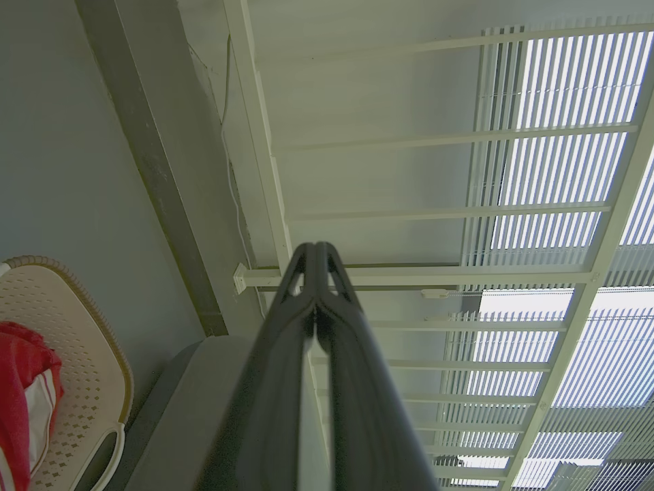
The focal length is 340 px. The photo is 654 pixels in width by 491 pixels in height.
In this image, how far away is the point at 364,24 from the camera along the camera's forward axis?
80.0 centimetres

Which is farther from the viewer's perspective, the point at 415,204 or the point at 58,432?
the point at 415,204

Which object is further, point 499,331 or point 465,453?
point 465,453

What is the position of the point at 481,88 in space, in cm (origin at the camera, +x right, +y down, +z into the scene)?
(37.4, -37.9, 81.2)

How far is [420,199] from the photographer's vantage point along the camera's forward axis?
1.06 metres

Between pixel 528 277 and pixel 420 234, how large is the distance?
33.1 centimetres

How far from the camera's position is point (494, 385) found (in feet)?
4.03

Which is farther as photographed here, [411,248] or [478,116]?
[411,248]

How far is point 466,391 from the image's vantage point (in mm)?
1262

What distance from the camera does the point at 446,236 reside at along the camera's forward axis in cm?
112.2

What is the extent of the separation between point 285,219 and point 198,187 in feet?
0.77

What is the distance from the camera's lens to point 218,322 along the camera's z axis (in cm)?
91.6

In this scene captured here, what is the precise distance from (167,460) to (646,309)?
55.35 inches

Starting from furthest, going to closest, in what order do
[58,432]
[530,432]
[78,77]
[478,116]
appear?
[530,432], [478,116], [78,77], [58,432]

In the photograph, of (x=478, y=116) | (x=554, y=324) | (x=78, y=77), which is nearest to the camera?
(x=78, y=77)

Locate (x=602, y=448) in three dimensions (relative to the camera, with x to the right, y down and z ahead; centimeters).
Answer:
(118.5, 87.4, 147.1)

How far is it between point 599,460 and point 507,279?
50.39 inches

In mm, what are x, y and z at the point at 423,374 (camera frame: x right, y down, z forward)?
(348, 469, 1250)

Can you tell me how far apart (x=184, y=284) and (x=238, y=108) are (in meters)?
0.51

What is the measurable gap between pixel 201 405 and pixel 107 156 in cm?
49.2

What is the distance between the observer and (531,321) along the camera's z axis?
42.06 inches

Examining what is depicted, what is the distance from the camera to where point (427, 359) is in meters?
1.23

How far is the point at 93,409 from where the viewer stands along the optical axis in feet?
1.44
